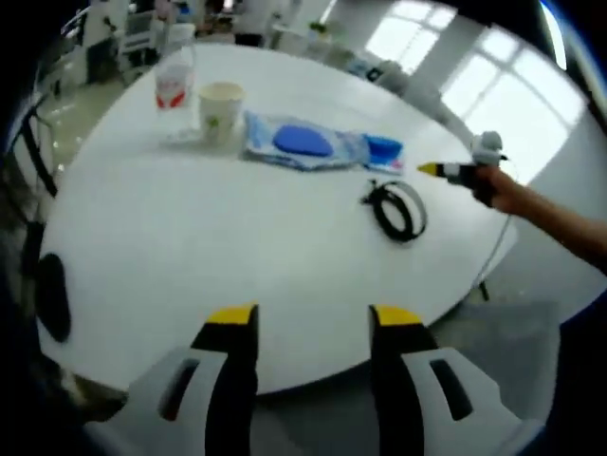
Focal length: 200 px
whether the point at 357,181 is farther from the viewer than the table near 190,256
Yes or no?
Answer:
yes
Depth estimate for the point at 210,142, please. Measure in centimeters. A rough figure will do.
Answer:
roughly 25 cm
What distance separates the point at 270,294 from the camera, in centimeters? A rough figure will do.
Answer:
roughly 19 cm
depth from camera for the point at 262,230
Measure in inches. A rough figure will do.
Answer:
roughly 9 in
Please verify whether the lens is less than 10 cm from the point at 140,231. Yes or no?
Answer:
no
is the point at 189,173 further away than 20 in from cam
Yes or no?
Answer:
no
